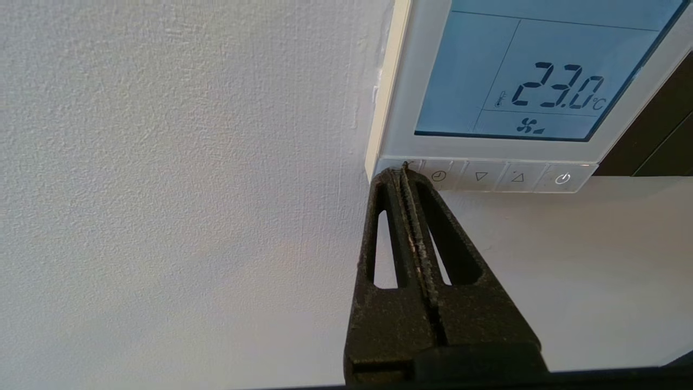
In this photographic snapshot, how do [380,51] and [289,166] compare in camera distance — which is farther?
[289,166]

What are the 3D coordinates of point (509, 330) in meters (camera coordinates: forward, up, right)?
(0.072, -0.027, 0.033)

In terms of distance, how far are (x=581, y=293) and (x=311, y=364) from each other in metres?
0.196

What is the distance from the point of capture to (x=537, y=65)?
0.101m

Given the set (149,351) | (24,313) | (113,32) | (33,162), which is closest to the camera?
(113,32)

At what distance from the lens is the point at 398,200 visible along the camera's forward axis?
0.355 feet

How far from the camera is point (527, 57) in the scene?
0.324 ft

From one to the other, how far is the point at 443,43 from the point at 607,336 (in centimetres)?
32.4

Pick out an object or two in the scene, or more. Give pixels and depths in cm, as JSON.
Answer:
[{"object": "buttons", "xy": [494, 175], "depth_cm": 12.5}]

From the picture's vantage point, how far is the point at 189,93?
0.359 feet

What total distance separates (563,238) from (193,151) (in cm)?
18.9

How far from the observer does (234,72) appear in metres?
0.107

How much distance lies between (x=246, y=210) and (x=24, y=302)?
0.124 meters

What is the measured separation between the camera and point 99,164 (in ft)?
0.400

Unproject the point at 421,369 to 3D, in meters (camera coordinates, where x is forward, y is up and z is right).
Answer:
(0.063, -0.031, 0.013)

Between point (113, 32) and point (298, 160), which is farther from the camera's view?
point (298, 160)

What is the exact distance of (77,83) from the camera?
0.102m

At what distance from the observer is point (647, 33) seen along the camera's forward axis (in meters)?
0.097
